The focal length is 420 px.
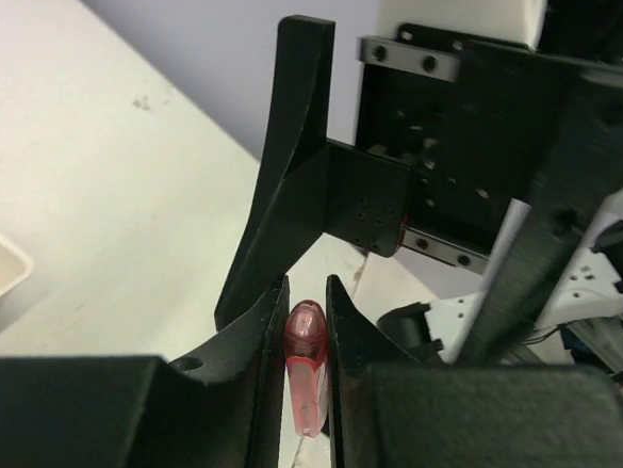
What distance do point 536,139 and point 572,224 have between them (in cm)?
3.2

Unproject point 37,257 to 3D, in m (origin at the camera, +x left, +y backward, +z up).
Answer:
(0.266, -0.409, -0.023)

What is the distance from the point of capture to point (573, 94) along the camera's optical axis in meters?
0.115

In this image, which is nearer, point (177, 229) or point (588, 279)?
point (588, 279)

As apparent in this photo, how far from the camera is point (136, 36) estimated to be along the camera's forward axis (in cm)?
73.6

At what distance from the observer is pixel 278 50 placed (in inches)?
6.34

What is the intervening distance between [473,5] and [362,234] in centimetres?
10.6

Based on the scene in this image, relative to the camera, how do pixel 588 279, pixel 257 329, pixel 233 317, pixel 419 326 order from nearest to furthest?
pixel 257 329
pixel 233 317
pixel 588 279
pixel 419 326

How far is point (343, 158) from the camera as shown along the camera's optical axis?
18.8 cm

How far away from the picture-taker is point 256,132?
0.757 metres

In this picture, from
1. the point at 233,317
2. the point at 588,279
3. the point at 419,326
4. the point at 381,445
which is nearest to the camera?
the point at 381,445

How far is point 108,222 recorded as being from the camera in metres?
0.479

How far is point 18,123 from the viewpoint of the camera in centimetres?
48.3

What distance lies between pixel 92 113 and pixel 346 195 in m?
0.497

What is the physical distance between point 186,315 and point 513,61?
42.4 centimetres

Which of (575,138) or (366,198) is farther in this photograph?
(366,198)

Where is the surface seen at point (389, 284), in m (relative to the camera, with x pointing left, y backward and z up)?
(-0.141, -0.751, -0.091)

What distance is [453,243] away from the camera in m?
0.185

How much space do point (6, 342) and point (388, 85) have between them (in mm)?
374

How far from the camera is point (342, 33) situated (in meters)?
0.631

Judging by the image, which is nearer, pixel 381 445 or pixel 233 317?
pixel 381 445

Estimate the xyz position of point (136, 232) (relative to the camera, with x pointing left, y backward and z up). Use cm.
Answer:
(20.5, -49.5, 0.1)

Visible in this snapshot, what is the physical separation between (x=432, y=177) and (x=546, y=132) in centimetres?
4.9
